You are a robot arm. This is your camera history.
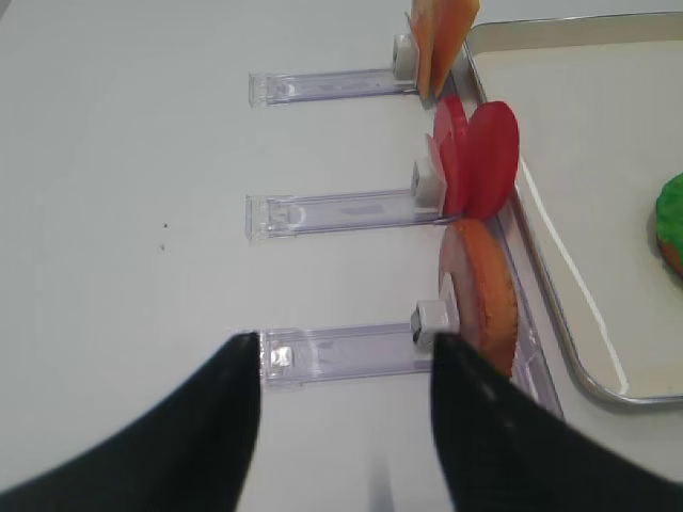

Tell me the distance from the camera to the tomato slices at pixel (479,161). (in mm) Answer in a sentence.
Looking through the camera, the tomato slices at pixel (479,161) are about 347 millimetres away.
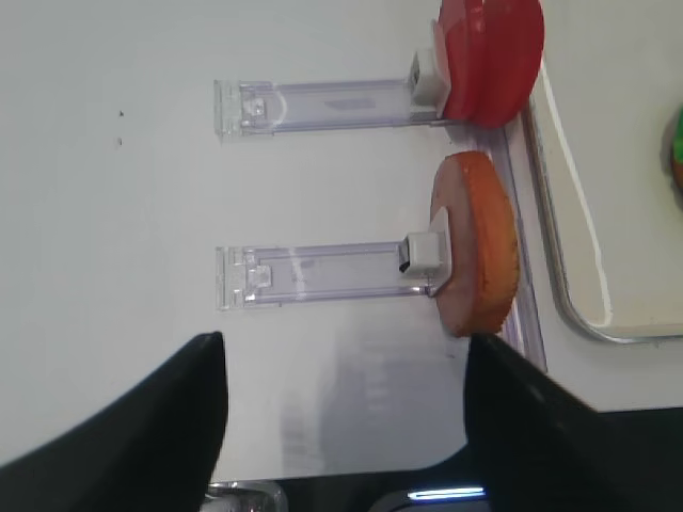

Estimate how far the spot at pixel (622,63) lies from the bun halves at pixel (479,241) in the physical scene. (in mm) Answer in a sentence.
The actual distance between the bun halves at pixel (479,241) and the spot at pixel (622,63) is close to 226 millimetres.
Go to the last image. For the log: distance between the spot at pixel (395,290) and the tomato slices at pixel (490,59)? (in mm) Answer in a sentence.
A string stretched from the spot at pixel (395,290) to the tomato slices at pixel (490,59) would measure 140 millimetres.
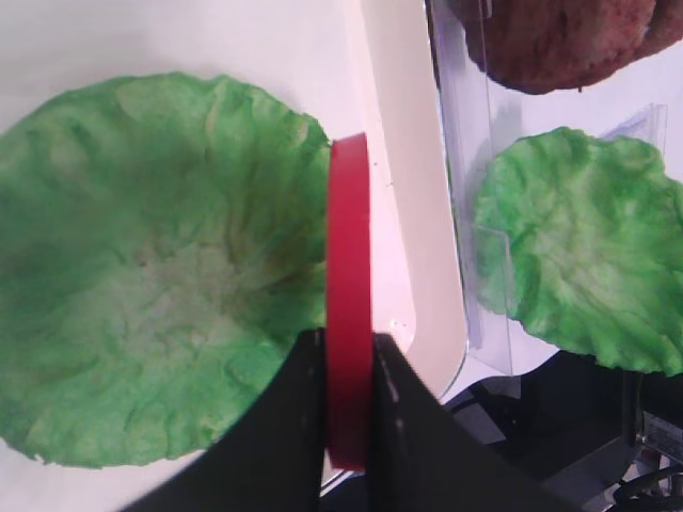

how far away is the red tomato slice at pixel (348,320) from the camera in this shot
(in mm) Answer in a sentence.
From where the picture was taken, the red tomato slice at pixel (348,320) is about 94 millimetres away.
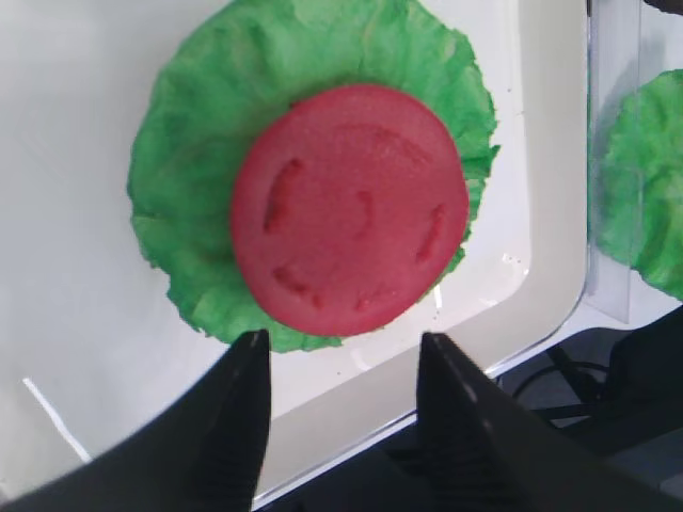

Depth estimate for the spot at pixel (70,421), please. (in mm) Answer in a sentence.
The spot at pixel (70,421) has a depth from the camera of 179 millimetres.
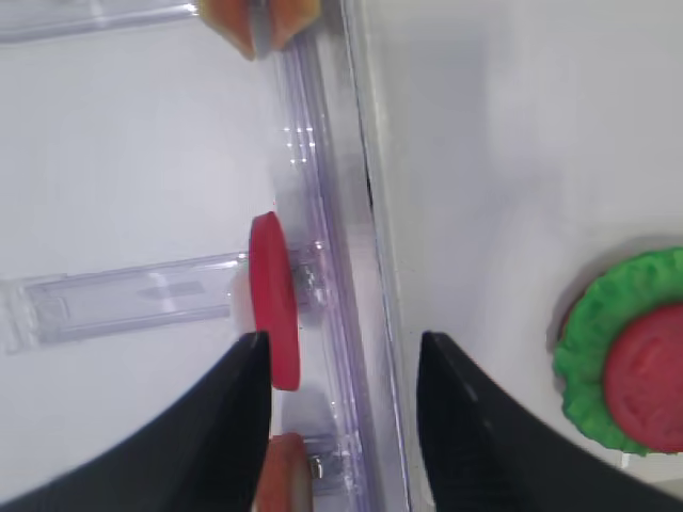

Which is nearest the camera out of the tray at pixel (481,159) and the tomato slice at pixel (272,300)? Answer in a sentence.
Between the tray at pixel (481,159) and the tomato slice at pixel (272,300), the one that comes first in depth is the tomato slice.
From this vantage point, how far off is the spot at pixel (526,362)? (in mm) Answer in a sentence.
The depth of the spot at pixel (526,362) is 296 millimetres.
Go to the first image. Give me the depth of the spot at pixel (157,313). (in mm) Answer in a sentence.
The distance from the camera to the spot at pixel (157,313) comes out to 352 millimetres.
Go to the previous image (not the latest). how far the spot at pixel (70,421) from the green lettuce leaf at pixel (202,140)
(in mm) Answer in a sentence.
The green lettuce leaf at pixel (202,140) lies at a distance from the spot at pixel (70,421) of about 111 millimetres.
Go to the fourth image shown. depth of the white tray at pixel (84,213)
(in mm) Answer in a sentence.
As far as I can tell, the white tray at pixel (84,213) is 157 millimetres from the camera.
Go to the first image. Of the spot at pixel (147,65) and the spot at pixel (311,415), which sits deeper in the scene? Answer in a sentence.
Measured from the camera, the farther of the spot at pixel (147,65) and the spot at pixel (311,415) is the spot at pixel (147,65).
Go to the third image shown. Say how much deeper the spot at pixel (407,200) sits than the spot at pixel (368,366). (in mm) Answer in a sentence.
Relative to the spot at pixel (368,366), the spot at pixel (407,200) is further back by 122 millimetres.
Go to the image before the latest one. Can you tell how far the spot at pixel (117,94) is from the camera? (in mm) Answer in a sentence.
The distance from the camera to the spot at pixel (117,94) comes out to 148 millimetres.
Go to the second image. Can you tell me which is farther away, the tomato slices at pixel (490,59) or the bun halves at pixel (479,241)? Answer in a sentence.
In terms of distance to the camera, between the tomato slices at pixel (490,59) and the bun halves at pixel (479,241) the larger belongs to the tomato slices.
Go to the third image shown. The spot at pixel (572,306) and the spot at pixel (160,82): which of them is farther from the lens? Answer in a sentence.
Between the spot at pixel (572,306) and the spot at pixel (160,82), the more distant from the lens is the spot at pixel (572,306).
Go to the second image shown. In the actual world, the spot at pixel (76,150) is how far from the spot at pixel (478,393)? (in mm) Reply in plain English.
Straight-line distance, the spot at pixel (76,150) to the spot at pixel (478,393): 310 millimetres.
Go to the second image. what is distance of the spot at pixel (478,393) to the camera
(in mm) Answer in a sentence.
As far as I can tell, the spot at pixel (478,393) is 108 millimetres from the camera.
